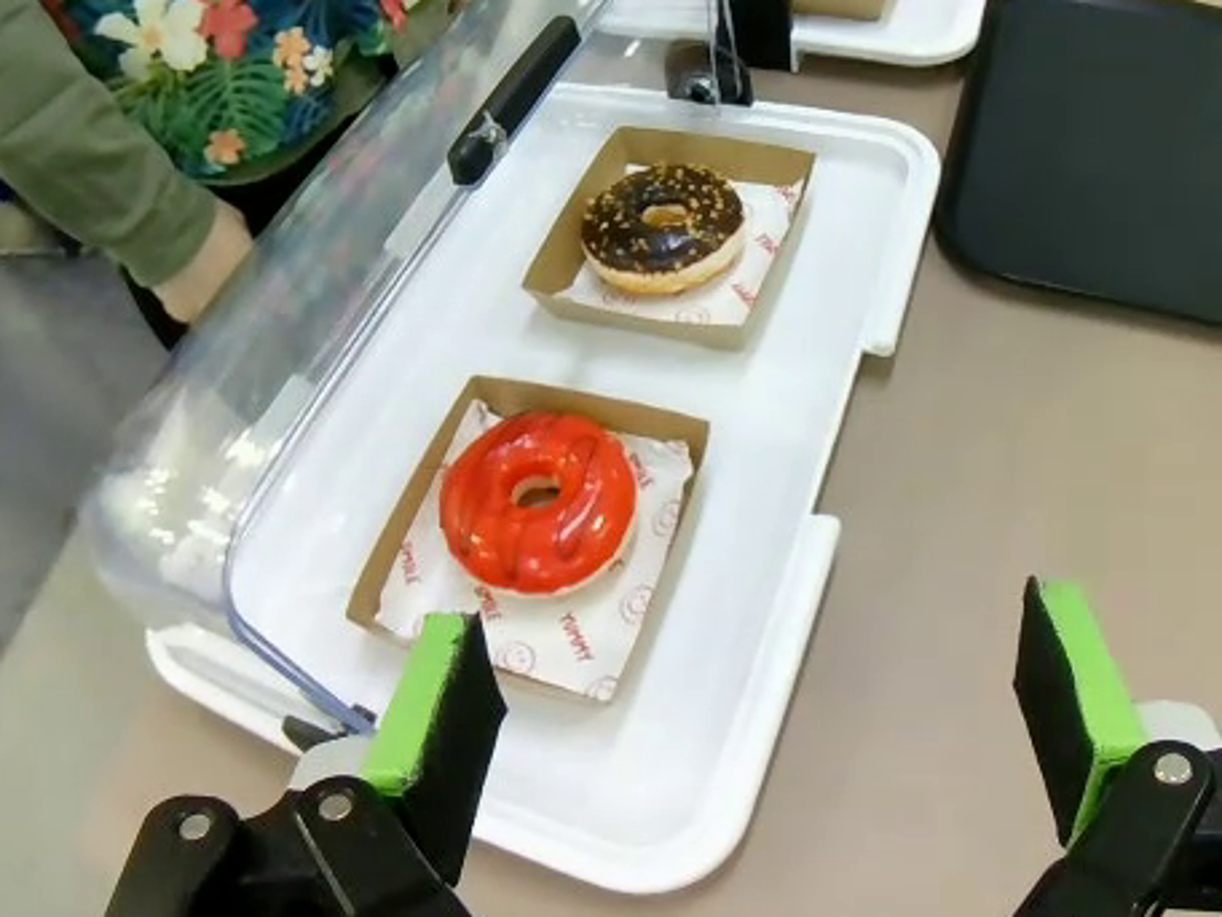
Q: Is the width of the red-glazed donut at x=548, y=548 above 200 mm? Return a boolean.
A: False
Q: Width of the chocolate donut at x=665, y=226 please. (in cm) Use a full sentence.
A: The real-world width of the chocolate donut at x=665, y=226 is close to 9.2 cm.
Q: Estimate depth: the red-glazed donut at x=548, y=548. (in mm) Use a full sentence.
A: Measured from the camera, the red-glazed donut at x=548, y=548 is 414 mm away.
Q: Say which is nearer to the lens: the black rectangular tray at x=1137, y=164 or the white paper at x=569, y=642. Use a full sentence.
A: In the depth comparison of the black rectangular tray at x=1137, y=164 and the white paper at x=569, y=642, the closer one is the white paper.
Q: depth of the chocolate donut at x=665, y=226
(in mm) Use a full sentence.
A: The distance from the camera to the chocolate donut at x=665, y=226 is 545 mm.
